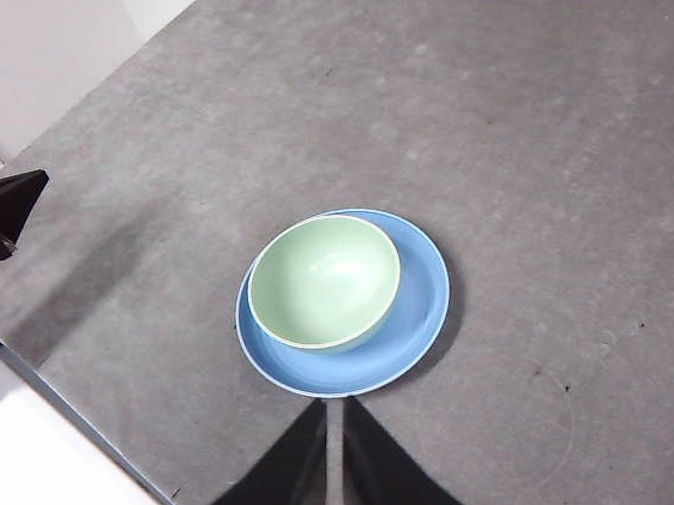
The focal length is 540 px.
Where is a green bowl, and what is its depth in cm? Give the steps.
Location: (324, 282)
Edges: (302, 348), (346, 216)
Size in pixels = √((346 - 302)² + (348 - 216)²) = 139 px
Actual size ≈ 12.6 cm
Distance = focal length · actual size / size in pixels = 540 · 12.6 / 139 = 48.9 cm
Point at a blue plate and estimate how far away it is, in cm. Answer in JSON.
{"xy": [359, 371], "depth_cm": 46.7}
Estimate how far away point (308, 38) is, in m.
0.760
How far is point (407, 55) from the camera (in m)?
0.690
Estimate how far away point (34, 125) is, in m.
1.330
